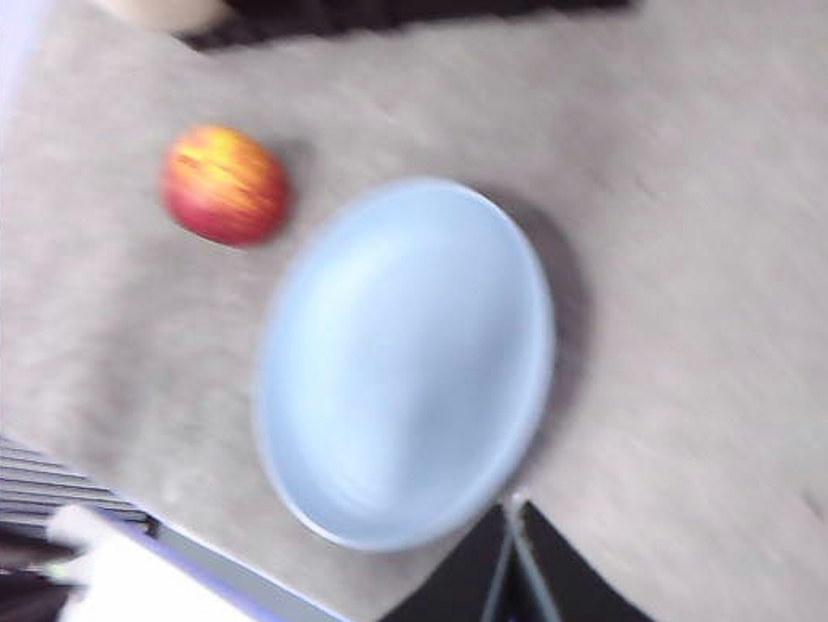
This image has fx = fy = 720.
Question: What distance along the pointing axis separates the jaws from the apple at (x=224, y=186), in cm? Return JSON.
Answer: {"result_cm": 34.7}

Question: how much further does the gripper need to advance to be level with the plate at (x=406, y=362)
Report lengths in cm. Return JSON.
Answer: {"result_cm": 27.3}

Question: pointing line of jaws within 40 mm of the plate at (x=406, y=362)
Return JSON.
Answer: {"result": false}

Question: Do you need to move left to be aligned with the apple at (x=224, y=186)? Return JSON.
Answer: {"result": true}

